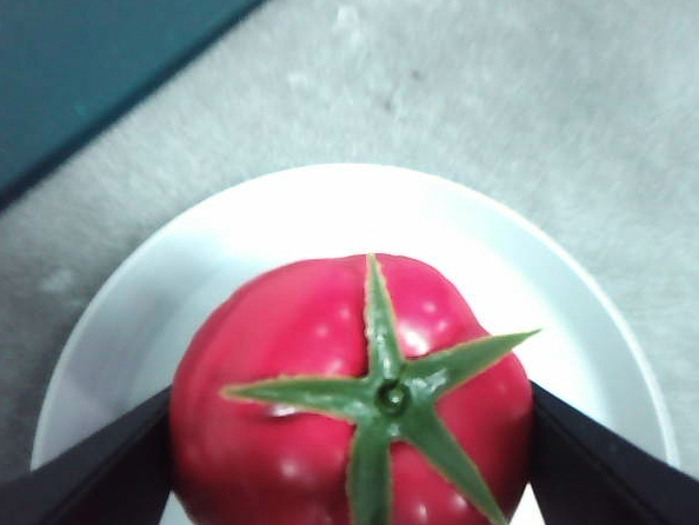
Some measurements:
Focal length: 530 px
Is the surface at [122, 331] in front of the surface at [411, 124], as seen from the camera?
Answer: Yes
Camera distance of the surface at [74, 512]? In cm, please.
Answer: 8.0cm from the camera.
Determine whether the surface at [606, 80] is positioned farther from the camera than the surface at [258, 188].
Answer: Yes
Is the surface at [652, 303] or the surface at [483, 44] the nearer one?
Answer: The surface at [652, 303] is nearer.
